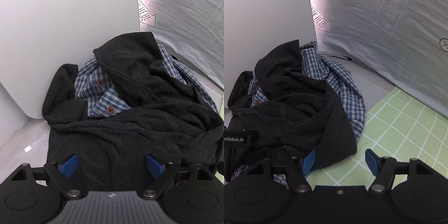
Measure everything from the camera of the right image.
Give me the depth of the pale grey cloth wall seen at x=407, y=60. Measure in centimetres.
The pale grey cloth wall seen at x=407, y=60 sits about 25.5 centimetres away.
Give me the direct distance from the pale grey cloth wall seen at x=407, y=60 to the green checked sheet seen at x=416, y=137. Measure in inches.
About 7.1 inches apart.
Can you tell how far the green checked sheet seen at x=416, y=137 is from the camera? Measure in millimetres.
The green checked sheet seen at x=416, y=137 sits about 205 millimetres away.
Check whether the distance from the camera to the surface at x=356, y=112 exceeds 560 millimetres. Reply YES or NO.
NO.
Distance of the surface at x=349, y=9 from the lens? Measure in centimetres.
Its depth is about 28.8 centimetres.
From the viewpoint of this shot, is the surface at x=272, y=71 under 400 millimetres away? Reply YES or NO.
YES.
